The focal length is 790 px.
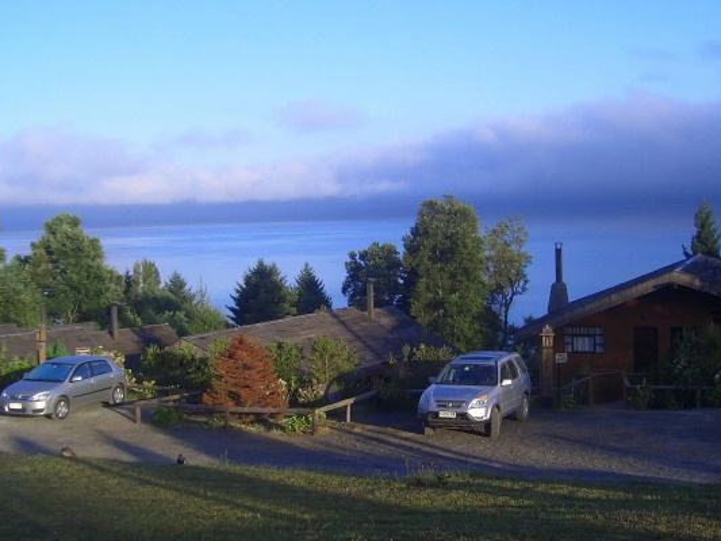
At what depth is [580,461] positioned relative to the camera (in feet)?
47.1

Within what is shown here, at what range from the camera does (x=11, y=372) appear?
26022mm

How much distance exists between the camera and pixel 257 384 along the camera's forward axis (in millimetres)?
20021

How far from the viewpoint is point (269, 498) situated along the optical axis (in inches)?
388

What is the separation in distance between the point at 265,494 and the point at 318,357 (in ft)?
42.1

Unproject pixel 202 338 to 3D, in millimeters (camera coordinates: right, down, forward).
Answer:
(-5476, 2365, 27341)

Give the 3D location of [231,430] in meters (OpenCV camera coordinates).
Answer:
(-3.14, 3.91, 19.30)

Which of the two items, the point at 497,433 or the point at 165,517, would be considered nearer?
the point at 165,517

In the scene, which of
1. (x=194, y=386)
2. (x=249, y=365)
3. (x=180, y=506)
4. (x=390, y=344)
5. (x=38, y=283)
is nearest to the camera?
(x=180, y=506)

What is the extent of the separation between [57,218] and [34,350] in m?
27.9

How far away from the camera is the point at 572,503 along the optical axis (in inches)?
372

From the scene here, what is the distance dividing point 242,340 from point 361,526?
12790 mm

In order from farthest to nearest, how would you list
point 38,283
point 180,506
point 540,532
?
1. point 38,283
2. point 180,506
3. point 540,532

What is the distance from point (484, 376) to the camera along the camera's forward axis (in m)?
17.7

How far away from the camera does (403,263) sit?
53.7 m

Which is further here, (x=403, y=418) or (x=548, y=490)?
(x=403, y=418)

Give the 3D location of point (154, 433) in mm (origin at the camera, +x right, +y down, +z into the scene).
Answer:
(-4918, 3900, 18869)

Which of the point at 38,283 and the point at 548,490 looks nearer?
the point at 548,490

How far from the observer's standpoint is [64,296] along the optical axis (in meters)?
52.0

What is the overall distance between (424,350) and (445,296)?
88.3ft

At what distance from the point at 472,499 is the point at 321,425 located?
31.6ft

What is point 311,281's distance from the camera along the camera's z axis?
218 ft

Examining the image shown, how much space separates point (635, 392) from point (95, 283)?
4099 cm
